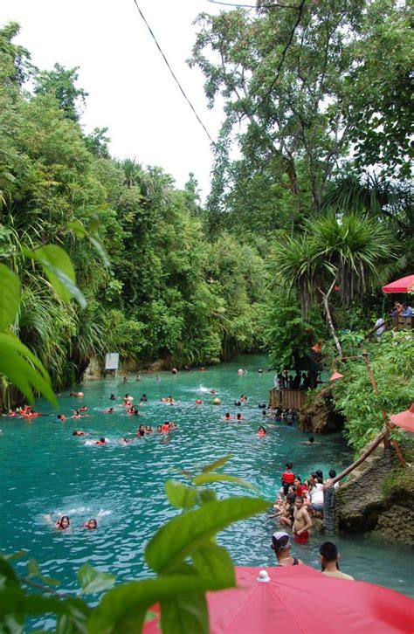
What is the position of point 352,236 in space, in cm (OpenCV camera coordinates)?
(355, -197, 1348)

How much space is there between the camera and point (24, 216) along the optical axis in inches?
851

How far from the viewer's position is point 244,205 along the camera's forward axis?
1856 cm

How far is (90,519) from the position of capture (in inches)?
395

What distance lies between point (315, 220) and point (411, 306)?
365 centimetres

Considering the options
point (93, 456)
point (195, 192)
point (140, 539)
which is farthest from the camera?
point (195, 192)

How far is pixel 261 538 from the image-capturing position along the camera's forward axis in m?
9.12

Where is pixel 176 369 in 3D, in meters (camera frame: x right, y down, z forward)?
(-1.68, 2.95, 30.86)

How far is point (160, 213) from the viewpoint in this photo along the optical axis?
104ft

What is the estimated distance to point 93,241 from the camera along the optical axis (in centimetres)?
67

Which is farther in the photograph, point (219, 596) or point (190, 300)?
point (190, 300)

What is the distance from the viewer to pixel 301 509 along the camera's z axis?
29.0 ft

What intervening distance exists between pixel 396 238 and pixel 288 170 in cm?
453

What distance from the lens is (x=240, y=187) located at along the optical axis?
59.6ft

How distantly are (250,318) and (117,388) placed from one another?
1472 cm

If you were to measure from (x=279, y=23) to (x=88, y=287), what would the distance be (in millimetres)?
13194

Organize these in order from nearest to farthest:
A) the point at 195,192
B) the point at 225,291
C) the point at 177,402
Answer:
the point at 177,402 < the point at 225,291 < the point at 195,192

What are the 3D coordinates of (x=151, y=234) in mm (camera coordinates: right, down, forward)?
(-3173, -4722, 31625)

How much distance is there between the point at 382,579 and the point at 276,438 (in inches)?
342

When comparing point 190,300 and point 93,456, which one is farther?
point 190,300

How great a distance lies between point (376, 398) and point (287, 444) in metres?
6.49

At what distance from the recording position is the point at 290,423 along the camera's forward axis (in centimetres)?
1744
